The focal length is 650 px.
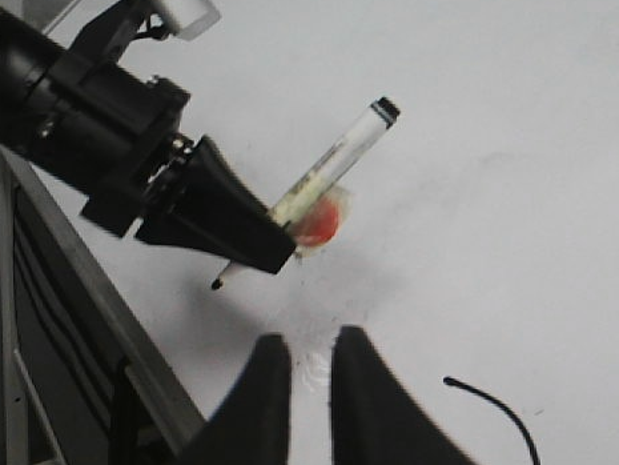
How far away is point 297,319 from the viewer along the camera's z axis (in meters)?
0.43

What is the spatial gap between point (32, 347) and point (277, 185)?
0.64m

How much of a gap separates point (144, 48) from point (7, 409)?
793mm

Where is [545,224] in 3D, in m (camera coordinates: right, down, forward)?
(0.134, -0.005, 0.371)

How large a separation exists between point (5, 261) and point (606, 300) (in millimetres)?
910

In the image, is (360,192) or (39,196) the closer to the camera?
(360,192)

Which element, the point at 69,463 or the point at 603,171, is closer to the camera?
the point at 603,171

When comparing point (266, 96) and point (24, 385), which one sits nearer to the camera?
point (266, 96)

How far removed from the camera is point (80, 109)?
29.2 cm

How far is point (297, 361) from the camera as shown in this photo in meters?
0.41

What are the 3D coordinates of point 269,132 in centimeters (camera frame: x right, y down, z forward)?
(-3.3, -8.2, 53.4)

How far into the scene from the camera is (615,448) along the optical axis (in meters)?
0.30

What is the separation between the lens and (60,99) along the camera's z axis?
0.952ft

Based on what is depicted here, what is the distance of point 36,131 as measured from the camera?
0.29 metres

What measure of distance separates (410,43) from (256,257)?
258 mm

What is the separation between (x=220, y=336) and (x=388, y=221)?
0.14 m

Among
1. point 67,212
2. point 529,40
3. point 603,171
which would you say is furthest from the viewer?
point 67,212

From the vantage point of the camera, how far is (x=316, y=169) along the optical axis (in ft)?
1.09

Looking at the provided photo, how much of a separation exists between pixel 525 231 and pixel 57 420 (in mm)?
748

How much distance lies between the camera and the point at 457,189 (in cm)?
41.3

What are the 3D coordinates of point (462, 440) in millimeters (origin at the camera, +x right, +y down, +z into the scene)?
(78, 106, 340)

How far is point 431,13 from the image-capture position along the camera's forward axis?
1.641 feet

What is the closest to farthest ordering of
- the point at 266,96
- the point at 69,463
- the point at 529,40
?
the point at 529,40 < the point at 266,96 < the point at 69,463
